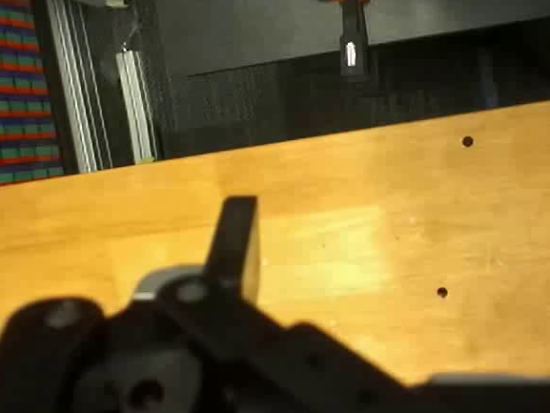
Which is farther out, the spot at <162, 102> or the spot at <132, 235>?
(A) the spot at <162, 102>
(B) the spot at <132, 235>
Answer: (A) the spot at <162, 102>
Which is farther out, the spot at <165, 307> or the spot at <500, 22>?
(A) the spot at <165, 307>
(B) the spot at <500, 22>
Answer: (B) the spot at <500, 22>
Which is farther out, the spot at <340, 402> or the spot at <456, 274>?
(A) the spot at <456, 274>
(B) the spot at <340, 402>
Answer: (A) the spot at <456, 274>
